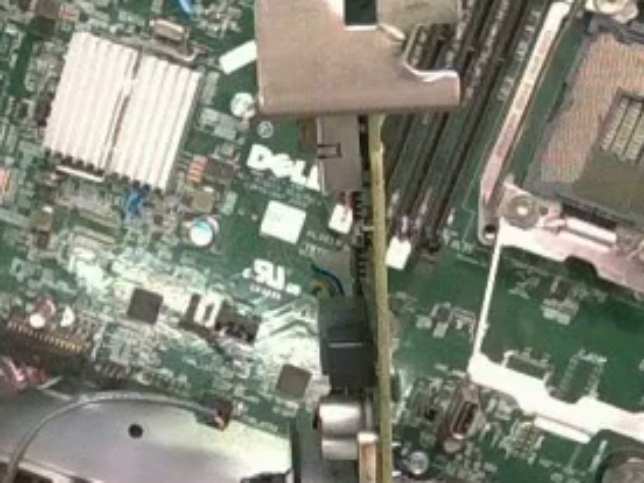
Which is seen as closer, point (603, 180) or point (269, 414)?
point (603, 180)

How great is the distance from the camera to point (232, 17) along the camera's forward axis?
299 mm

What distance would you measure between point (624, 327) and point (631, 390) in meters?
0.023

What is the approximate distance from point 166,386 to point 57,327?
44 millimetres

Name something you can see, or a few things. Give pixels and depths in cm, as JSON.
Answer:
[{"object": "CPU socket", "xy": [605, 124], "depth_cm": 30.1}, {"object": "motherboard", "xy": [236, 218], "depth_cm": 31.5}]

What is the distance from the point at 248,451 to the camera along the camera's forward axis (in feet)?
1.142

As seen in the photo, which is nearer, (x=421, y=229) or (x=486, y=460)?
(x=421, y=229)

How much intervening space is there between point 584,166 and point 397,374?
0.095 metres

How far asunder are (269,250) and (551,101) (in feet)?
0.347

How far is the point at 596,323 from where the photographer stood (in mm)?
319

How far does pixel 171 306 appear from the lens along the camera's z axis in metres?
0.323

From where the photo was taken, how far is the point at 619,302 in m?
0.317

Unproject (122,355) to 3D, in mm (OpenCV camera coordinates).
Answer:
(-72, 41, 327)

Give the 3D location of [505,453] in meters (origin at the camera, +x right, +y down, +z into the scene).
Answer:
(0.065, 0.076, 0.332)

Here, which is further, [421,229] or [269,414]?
[269,414]

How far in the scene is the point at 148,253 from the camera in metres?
0.318

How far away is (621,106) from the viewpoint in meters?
0.300

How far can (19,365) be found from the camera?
0.327 metres
